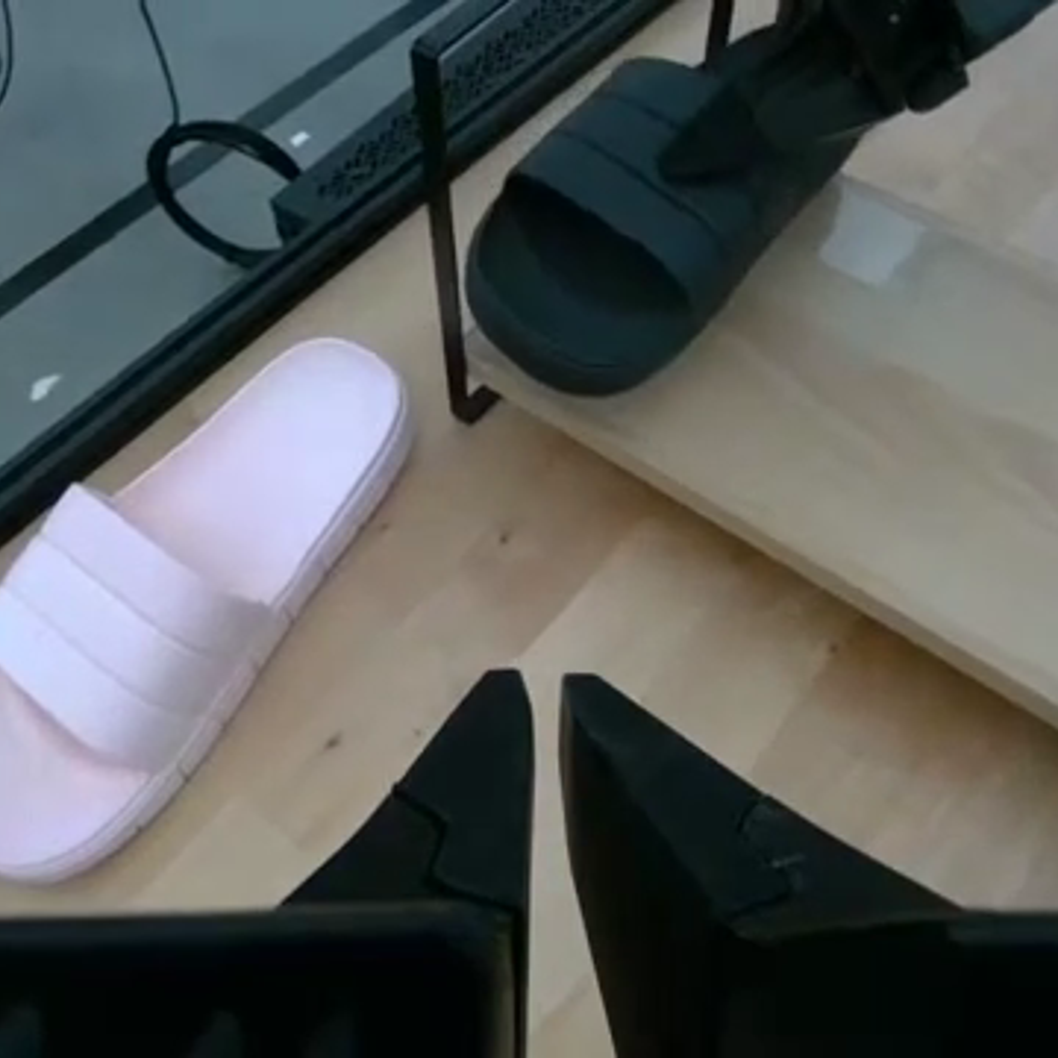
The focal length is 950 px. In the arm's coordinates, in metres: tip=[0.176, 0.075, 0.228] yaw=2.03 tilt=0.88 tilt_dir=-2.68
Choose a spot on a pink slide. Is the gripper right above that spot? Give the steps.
Pink slide: at (130, 627)
Going straight down, the gripper lands at: (497, 948)
Offset right in the image ≈ -0.126 m
Offset up in the image ≈ 0.102 m
Image right, in the arm's axes = (cos(yaw), sin(yaw)) = (cos(2.03), sin(2.03)) = (-0.443, 0.896)
Image up, in the arm's axes = (-sin(yaw), cos(yaw)) = (-0.896, -0.443)
Move = offset right · image right + offset up · image up = -0.126 · (-0.443, 0.896) + 0.102 · (-0.896, -0.443) = (-0.036, -0.158) m
Goal = tip + move = (0.176, 0.075) + (-0.036, -0.158) = (0.140, -0.083) m
Length of the move = √((-0.036)² + (-0.158)²) = 0.162 m
Lined up (within 0.02 m)? 0.162 ≥ 0.02, so no
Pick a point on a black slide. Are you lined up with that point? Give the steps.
Black slide: at (665, 180)
Going straight down, the gripper lands at: (497, 948)
Offset right in the image ≈ 0.065 m
Offset up in the image ≈ 0.247 m
Image right, in the arm's axes = (cos(yaw), sin(yaw)) = (cos(2.03), sin(2.03)) = (-0.443, 0.896)
Image up, in the arm's axes = (-sin(yaw), cos(yaw)) = (-0.896, -0.443)
Move = offset right · image right + offset up · image up = 0.065 · (-0.443, 0.896) + 0.247 · (-0.896, -0.443) = (-0.250, -0.051) m
Goal = tip + move = (0.176, 0.075) + (-0.250, -0.051) = (-0.074, 0.024) m
Length of the move = √((-0.250)² + (-0.051)²) = 0.255 m
Lined up (within 0.02 m)? 0.255 ≥ 0.02, so no
